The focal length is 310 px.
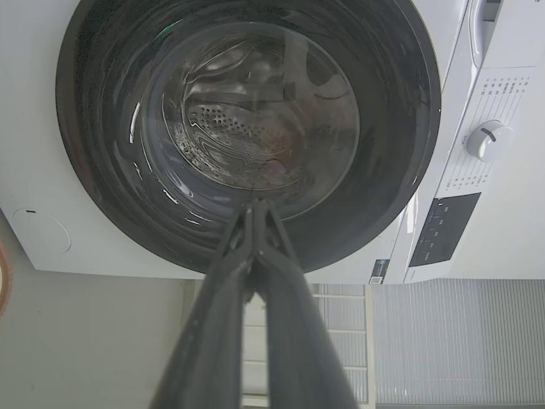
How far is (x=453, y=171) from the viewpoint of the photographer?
48.4 centimetres

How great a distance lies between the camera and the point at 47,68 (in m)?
0.391

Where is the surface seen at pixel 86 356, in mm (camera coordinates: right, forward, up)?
(-524, 866, -427)

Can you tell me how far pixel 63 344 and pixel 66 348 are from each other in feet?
0.077

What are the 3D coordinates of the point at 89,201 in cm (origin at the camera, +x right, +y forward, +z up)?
(-31.0, 51.9, 0.5)

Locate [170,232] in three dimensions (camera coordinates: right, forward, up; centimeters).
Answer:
(-16.7, 50.8, -4.5)

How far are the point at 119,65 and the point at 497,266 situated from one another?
77.5 centimetres

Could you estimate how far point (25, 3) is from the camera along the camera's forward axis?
1.137 feet

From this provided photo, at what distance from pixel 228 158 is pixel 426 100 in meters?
0.308

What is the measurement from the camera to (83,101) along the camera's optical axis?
38.8 centimetres

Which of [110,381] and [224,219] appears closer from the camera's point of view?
[224,219]

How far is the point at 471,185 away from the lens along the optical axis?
1.667 ft

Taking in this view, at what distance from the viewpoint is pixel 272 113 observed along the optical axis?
481 millimetres

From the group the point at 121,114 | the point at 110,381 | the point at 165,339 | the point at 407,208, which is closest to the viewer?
the point at 121,114

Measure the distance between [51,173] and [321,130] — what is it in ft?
1.432

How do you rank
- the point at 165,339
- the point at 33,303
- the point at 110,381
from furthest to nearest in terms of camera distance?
the point at 165,339 → the point at 110,381 → the point at 33,303

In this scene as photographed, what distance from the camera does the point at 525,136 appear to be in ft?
1.545

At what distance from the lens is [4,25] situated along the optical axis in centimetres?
36.1

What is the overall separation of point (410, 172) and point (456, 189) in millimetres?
128

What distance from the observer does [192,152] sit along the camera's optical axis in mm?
527

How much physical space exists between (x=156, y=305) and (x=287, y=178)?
110.7 cm

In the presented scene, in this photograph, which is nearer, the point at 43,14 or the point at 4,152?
the point at 43,14

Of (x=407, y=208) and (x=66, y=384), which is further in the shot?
(x=66, y=384)
